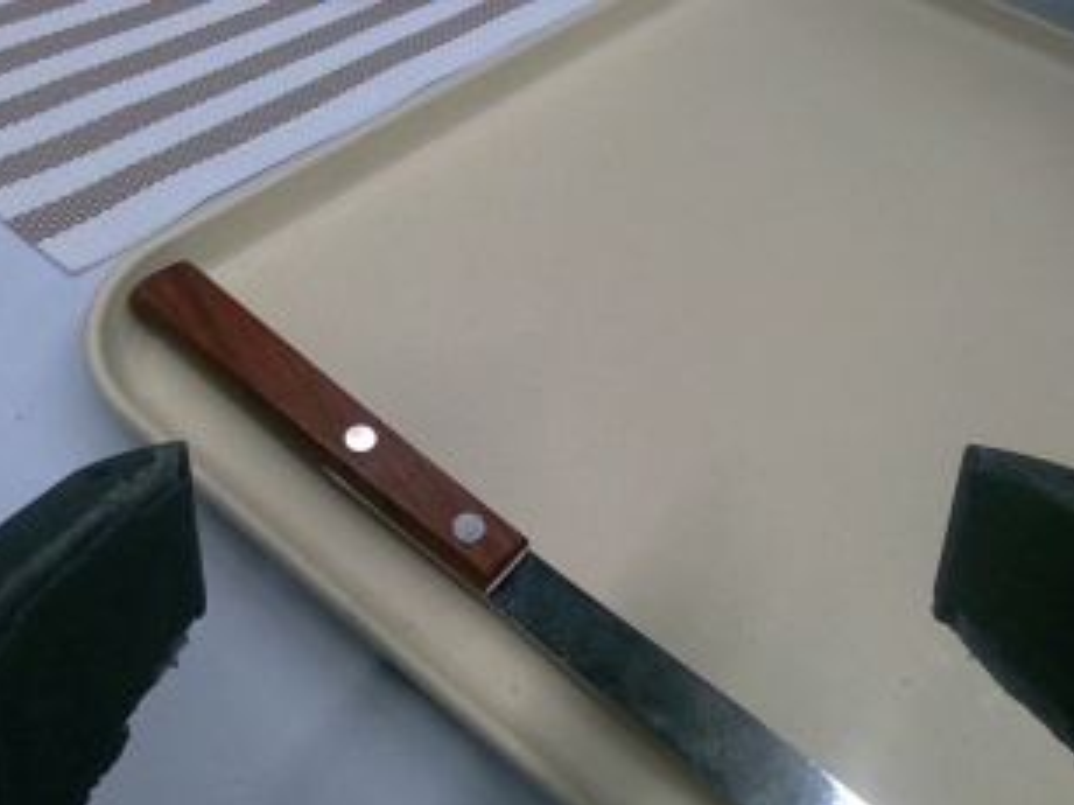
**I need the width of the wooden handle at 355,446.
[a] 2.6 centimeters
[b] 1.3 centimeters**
[b]

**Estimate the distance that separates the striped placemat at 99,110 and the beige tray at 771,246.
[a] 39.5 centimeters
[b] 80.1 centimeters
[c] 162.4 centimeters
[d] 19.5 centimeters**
[d]

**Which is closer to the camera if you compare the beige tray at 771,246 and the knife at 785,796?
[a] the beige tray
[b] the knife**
[b]

